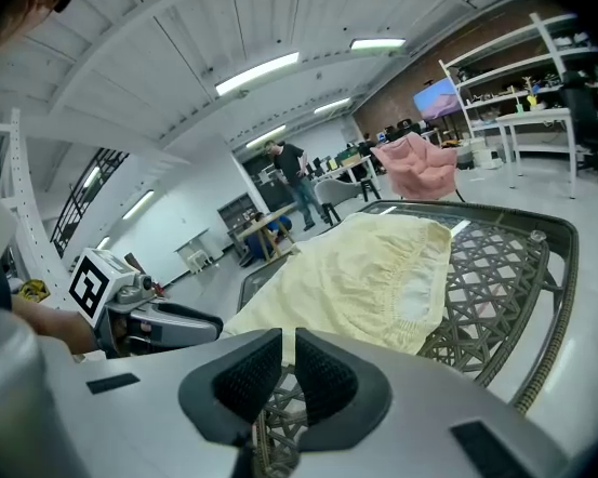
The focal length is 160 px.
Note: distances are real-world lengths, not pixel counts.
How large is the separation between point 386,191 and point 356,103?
403.6 centimetres

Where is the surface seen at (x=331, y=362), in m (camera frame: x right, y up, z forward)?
(0.017, -0.061, 0.068)

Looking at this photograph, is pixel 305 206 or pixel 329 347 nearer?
pixel 329 347

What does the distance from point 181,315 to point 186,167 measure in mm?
4273

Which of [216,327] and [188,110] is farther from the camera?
[188,110]

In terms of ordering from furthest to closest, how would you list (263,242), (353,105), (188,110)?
(353,105), (188,110), (263,242)

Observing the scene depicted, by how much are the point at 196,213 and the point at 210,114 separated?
215.7cm

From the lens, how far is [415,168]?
58.48 inches

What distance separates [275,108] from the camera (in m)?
3.39

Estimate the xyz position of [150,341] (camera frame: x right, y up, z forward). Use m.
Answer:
(-0.149, -0.103, 0.109)

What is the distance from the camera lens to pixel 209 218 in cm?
342.0

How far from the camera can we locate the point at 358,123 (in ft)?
17.46

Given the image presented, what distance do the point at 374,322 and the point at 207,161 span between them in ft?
14.03

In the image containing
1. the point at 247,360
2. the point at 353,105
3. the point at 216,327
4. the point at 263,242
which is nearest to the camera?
the point at 247,360

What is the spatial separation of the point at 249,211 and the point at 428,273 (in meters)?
3.70

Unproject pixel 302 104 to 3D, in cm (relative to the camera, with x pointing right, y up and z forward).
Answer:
(14.2, 366.5, 374.6)

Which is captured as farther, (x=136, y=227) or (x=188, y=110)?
(x=136, y=227)

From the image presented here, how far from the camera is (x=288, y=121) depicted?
398.6 centimetres

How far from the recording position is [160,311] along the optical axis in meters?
0.14

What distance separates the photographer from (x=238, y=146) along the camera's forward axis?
12.805ft

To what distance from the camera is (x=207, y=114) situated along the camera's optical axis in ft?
6.74

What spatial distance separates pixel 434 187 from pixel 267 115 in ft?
13.21

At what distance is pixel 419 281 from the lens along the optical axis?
209 millimetres
